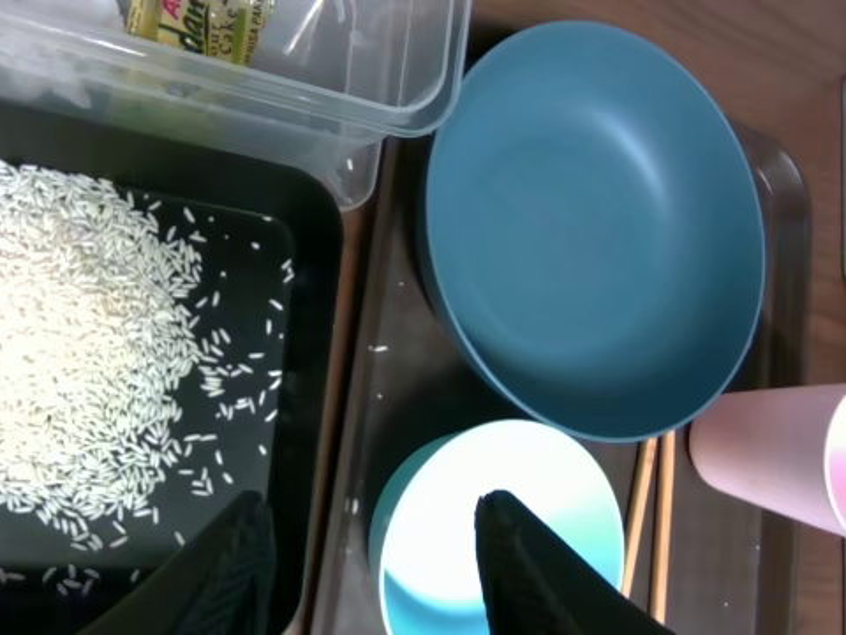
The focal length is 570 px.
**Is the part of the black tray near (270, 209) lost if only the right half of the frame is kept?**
yes

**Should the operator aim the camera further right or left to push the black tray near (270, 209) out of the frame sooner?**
right

